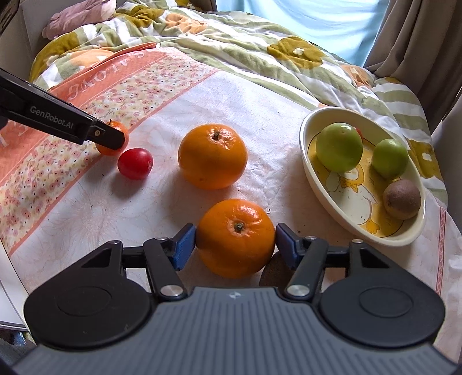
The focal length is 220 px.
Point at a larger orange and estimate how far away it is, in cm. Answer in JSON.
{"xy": [234, 233], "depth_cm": 11.8}
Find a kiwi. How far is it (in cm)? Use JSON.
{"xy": [401, 196], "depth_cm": 18.5}
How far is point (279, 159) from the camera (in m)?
0.235
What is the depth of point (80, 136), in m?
0.107
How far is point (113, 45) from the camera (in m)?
0.701
